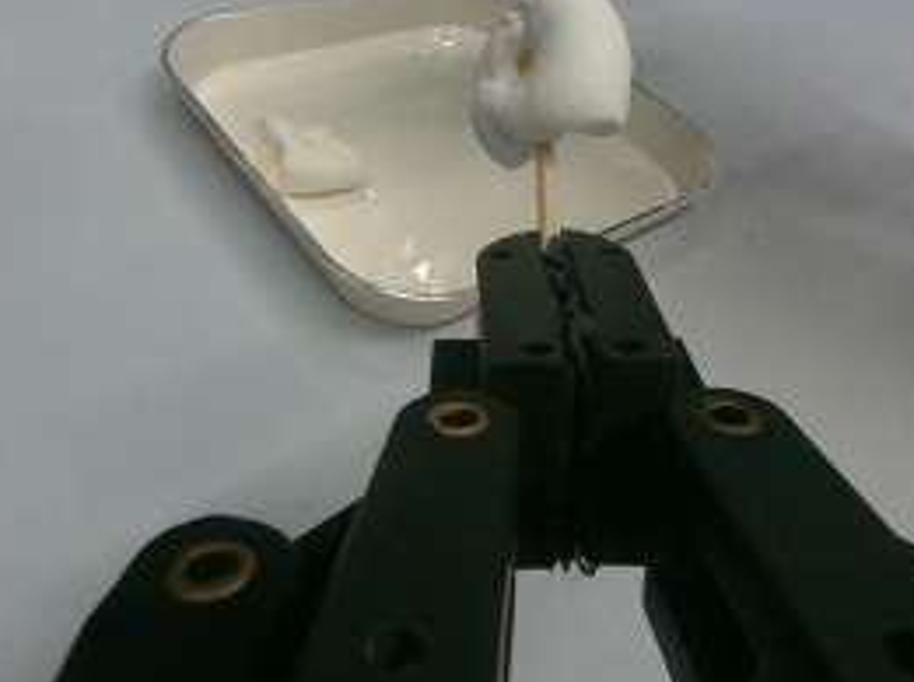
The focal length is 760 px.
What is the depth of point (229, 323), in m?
0.19
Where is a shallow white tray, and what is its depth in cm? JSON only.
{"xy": [348, 64], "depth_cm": 28.6}
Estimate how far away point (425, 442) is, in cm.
6.9
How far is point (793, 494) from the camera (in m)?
0.06
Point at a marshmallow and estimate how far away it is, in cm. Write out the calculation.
Pixel: (309, 162)
Edge pixels: (249, 148), (361, 176)
Apparent size = √((361 − 249)² + (176 − 148)²) = 115 px
Actual size ≈ 3.4 cm
Distance from the camera = focal length × actual size ÷ apparent size = 760 × 3.4 ÷ 115 = 22.5 cm
